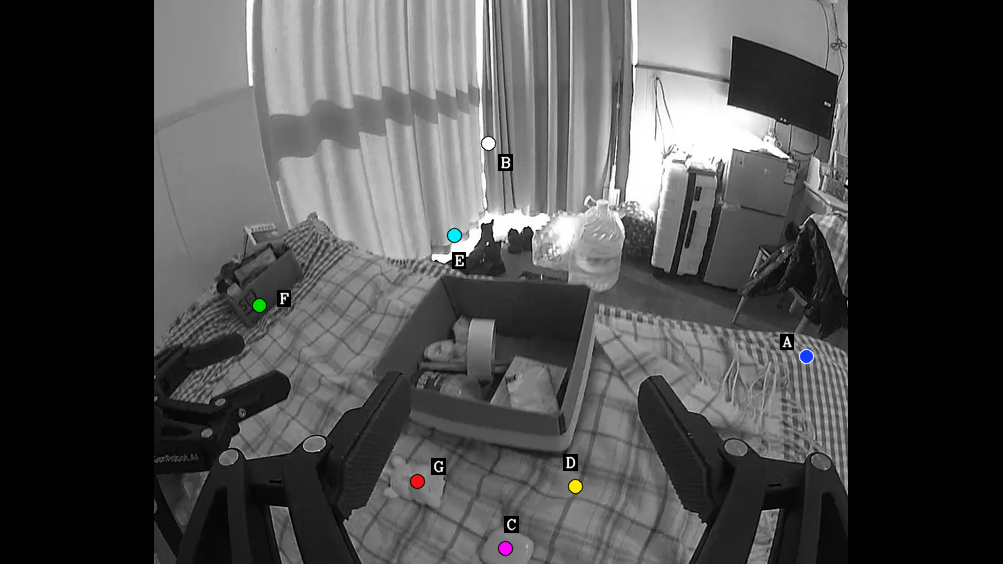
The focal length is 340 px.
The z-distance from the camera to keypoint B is 221 cm.
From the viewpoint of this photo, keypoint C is 26 cm away.
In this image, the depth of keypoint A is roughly 37 cm.
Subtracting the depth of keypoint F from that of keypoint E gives 141 cm.
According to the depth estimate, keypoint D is 33 cm from the camera.
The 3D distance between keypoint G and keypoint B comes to 224 cm.
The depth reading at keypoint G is 31 cm.
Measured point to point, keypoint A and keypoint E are 189 cm apart.
